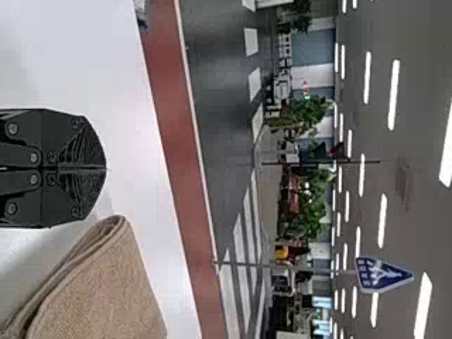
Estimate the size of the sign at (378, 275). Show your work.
Actual size ≈ 51.1 cm
Opposite edges: (358, 275), (413, 275)
Size in pixels = 413 - 358 = 55 px
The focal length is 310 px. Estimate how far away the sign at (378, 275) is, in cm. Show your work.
Distance from the camera = focal length × actual size / size in pixels = 310 × 51.1 / 55 = 288.0 cm
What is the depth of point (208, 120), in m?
3.700
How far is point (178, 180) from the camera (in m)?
2.883
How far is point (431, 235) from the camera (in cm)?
410.6
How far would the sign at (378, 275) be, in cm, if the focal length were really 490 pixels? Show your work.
Distance from the camera = focal length × actual size / size in pixels = 490 × 51.1 / 55 = 455.3 cm
